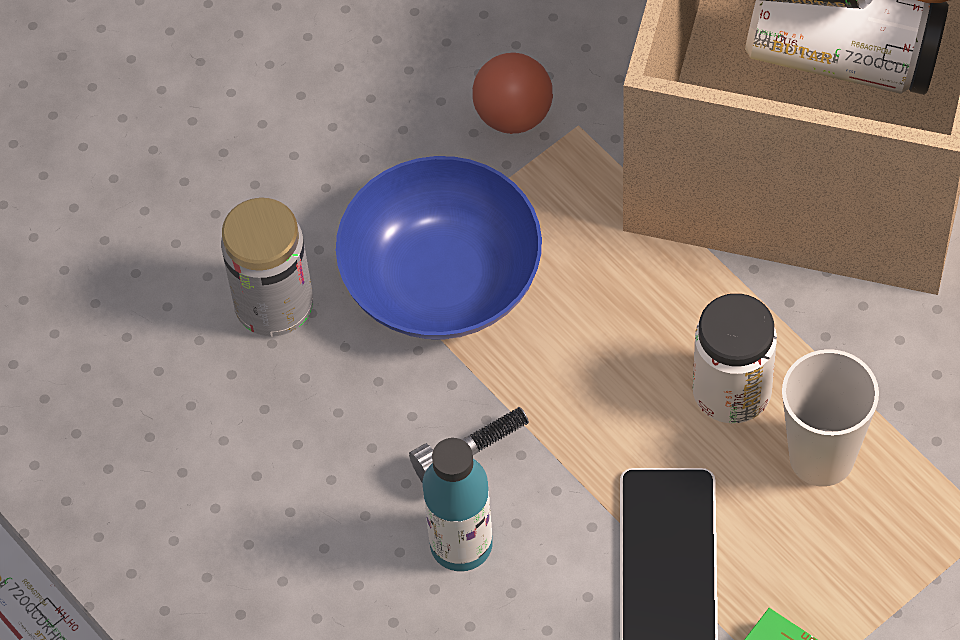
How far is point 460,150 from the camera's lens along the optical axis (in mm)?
2650

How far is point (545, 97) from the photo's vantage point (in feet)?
8.58

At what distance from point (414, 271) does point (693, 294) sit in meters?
0.23

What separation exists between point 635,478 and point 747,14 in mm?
448

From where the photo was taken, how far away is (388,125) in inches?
104.88

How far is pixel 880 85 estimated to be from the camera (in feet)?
8.43

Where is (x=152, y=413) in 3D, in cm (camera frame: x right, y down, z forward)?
(-26.1, 7.4, 254.4)

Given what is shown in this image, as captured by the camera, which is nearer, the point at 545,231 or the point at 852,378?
the point at 852,378

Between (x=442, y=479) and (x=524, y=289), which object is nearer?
(x=442, y=479)

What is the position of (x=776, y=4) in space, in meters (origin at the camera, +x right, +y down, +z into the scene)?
(0.236, -0.252, 2.546)

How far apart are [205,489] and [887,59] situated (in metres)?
0.64

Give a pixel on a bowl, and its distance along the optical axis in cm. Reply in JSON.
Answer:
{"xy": [439, 247], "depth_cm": 260.1}

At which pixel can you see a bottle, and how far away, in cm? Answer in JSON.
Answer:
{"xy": [457, 507], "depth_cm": 237.1}

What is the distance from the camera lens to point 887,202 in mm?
2464

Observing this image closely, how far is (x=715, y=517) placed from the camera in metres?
2.47

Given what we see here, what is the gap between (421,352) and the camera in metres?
2.56

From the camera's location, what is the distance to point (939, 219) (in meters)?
2.47

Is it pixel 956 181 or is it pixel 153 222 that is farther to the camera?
pixel 153 222

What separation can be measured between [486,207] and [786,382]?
0.33 metres
